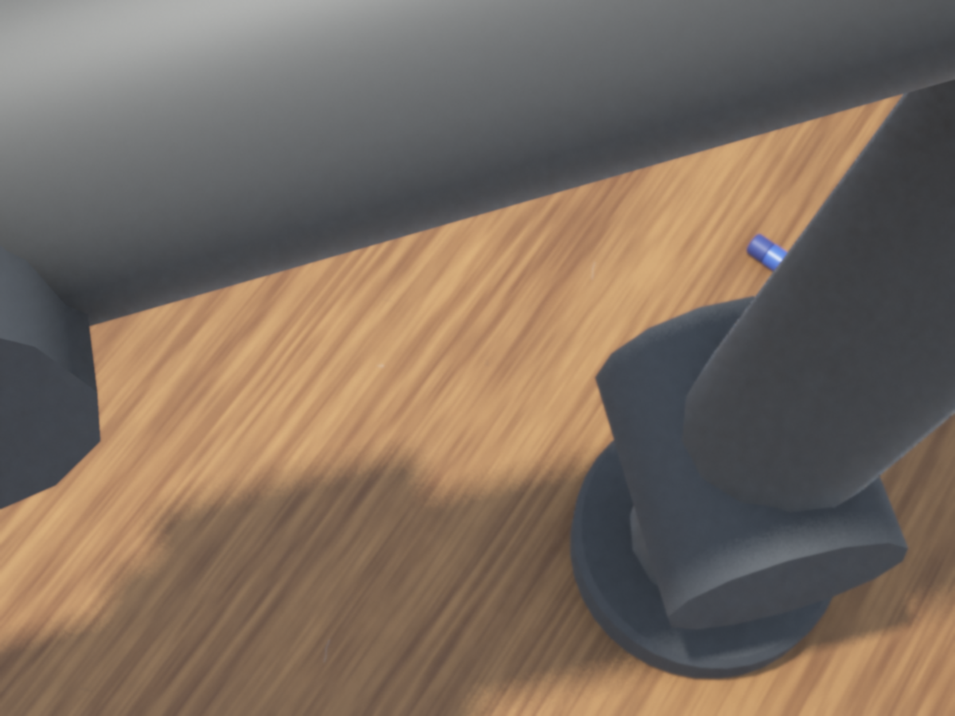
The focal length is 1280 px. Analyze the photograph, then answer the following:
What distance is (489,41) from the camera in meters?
0.229

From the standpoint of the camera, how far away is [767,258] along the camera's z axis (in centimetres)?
77.7

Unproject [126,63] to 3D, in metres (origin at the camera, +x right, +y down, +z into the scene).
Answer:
(-0.063, -0.053, 0.230)

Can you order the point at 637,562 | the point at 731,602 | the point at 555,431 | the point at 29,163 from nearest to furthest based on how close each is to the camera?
the point at 29,163, the point at 731,602, the point at 637,562, the point at 555,431

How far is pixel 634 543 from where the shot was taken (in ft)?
2.184

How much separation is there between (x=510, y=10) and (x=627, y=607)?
0.479m

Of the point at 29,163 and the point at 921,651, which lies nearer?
the point at 29,163

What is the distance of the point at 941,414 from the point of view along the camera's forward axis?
44.5cm

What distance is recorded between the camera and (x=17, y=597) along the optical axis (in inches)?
27.49

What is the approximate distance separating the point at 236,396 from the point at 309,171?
52.5 centimetres

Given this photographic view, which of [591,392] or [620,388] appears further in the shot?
[591,392]

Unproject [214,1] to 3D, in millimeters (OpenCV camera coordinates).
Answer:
(-47, -64, 229)

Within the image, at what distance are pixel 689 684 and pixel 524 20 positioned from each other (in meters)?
0.518

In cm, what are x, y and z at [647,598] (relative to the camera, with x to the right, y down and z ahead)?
(8.8, 12.5, 66.3)

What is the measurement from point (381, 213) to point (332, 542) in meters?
0.482

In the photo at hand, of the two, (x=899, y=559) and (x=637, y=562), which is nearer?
(x=899, y=559)

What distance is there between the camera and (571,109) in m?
0.239

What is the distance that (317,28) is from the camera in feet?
0.748

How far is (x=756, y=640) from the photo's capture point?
65.4 centimetres

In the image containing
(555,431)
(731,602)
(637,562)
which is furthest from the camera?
(555,431)

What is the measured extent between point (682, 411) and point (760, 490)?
5.4 cm

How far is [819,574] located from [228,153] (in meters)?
0.396

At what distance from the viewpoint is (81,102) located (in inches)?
9.11
